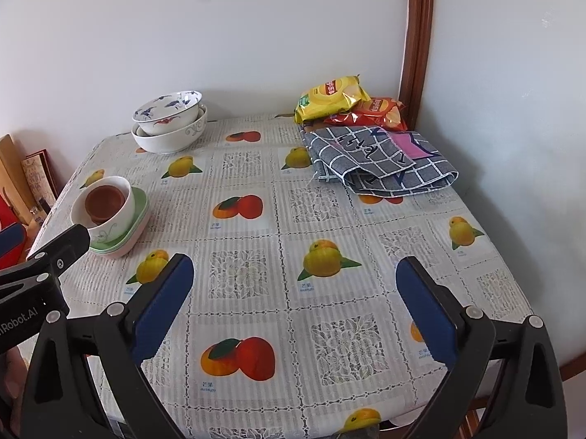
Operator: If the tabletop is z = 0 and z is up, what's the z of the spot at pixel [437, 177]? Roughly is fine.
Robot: Its height is 0.04 meters.
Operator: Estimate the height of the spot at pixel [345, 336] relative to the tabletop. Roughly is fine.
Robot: It's 0.00 meters up.
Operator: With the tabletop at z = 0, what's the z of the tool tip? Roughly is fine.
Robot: I'd estimate 0.18 meters.
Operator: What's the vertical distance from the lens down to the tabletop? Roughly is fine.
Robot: The camera is at 0.30 meters.
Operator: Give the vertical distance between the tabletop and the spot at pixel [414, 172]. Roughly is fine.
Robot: It's 0.03 meters up.
